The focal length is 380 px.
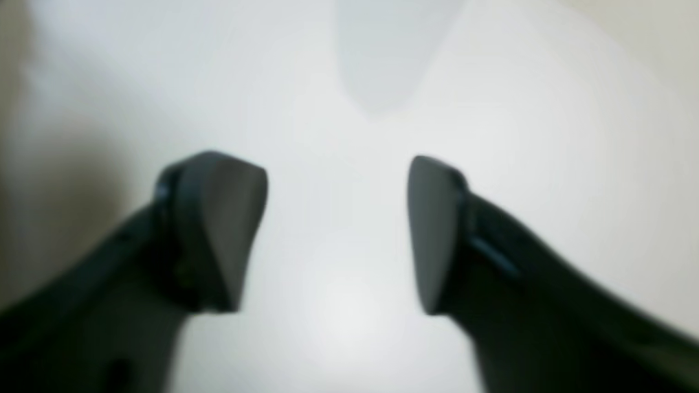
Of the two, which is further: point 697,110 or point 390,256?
point 697,110

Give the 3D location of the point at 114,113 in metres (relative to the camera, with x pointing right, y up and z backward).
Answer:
(-0.120, 0.043, -0.187)

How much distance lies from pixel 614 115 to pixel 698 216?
199 millimetres

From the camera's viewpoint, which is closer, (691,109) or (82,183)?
(82,183)

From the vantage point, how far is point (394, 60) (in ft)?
0.972

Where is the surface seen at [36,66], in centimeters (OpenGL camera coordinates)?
(-15.1, 6.3, -17.4)

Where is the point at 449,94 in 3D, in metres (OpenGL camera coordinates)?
(0.082, 0.084, -0.321)

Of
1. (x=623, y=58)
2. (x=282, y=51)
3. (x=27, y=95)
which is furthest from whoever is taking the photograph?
(x=623, y=58)

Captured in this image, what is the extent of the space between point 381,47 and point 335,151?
0.100 metres

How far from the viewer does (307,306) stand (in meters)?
0.217

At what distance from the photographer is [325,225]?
23.5 centimetres

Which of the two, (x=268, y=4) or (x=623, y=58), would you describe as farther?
(x=623, y=58)

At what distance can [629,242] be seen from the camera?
0.415 meters

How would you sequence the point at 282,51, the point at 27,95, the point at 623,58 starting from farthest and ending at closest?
the point at 623,58
the point at 282,51
the point at 27,95

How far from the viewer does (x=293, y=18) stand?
25.6 cm

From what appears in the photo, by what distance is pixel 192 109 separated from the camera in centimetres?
20.8

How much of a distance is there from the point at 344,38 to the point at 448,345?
230 millimetres

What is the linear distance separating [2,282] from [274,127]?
0.152m

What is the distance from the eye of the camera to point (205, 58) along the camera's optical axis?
0.717 ft

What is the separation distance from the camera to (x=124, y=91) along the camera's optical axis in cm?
19.1

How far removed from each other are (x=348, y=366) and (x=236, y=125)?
0.518 feet

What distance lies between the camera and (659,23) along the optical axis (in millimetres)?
583

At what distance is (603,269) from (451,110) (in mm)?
227
